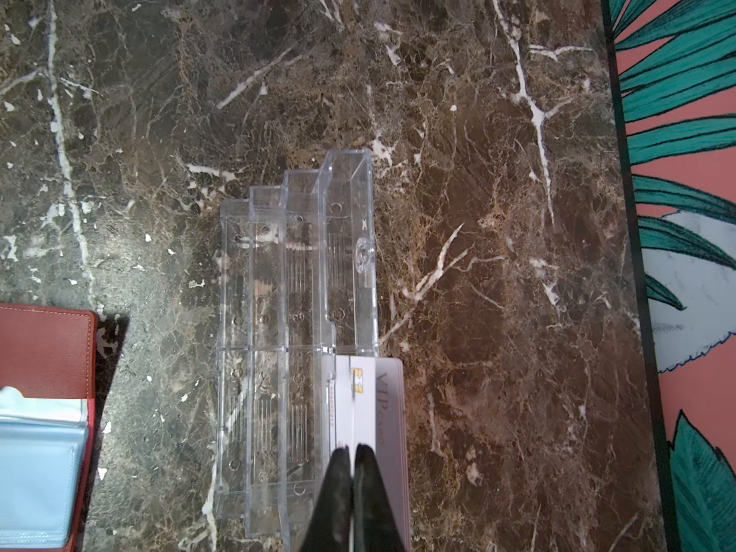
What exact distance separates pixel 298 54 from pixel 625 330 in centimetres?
37.8

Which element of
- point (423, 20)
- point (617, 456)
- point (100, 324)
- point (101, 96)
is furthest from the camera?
point (423, 20)

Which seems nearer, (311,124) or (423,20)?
(311,124)

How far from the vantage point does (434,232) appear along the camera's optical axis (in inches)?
10.90

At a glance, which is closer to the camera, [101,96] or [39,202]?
[39,202]

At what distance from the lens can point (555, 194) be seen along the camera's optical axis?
305mm

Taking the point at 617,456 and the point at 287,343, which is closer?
the point at 287,343

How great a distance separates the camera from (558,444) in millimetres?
269

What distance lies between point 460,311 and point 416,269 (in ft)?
0.166

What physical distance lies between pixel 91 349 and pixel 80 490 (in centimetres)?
9.0

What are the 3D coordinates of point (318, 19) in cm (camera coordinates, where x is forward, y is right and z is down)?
(28.8, -4.7, -22.1)

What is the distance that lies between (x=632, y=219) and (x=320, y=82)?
0.328 m

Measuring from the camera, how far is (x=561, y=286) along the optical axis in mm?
291

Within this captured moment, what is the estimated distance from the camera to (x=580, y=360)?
284 mm

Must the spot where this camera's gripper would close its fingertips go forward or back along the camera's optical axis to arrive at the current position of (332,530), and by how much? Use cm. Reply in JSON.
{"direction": "back", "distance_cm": 3.2}

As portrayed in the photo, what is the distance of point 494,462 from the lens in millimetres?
256

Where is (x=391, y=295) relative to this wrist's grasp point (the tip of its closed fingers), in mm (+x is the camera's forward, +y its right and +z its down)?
(167, 24, -38)

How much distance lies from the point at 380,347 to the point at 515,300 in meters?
0.127

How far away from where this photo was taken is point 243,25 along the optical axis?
27.4cm

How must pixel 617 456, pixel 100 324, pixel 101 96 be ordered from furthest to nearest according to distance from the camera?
1. pixel 617 456
2. pixel 101 96
3. pixel 100 324

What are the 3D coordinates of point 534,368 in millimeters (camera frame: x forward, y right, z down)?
(275, 143, 75)

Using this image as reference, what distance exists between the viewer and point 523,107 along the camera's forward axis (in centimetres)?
31.4

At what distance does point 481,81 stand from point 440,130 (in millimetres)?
67

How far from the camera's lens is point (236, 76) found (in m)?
0.265

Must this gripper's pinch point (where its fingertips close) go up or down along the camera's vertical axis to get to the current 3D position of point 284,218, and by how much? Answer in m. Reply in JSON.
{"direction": "up", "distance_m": 0.097}

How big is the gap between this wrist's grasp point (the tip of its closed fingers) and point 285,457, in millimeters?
159

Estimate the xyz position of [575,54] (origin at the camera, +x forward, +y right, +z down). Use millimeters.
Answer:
(335, 210, -209)
